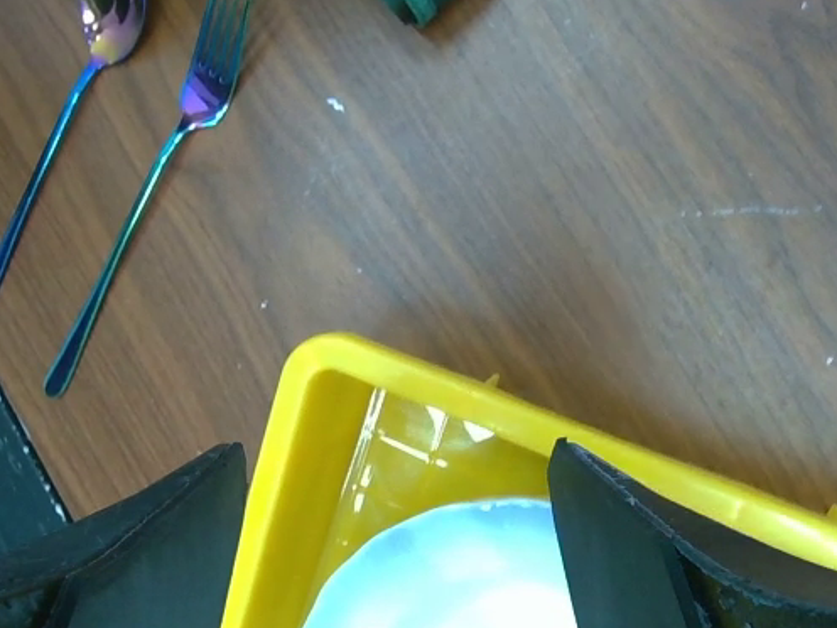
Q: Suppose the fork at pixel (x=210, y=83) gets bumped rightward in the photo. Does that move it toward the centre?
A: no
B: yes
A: B
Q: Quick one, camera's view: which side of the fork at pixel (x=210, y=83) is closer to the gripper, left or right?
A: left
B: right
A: B
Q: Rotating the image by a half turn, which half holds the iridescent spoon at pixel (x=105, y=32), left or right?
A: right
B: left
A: A
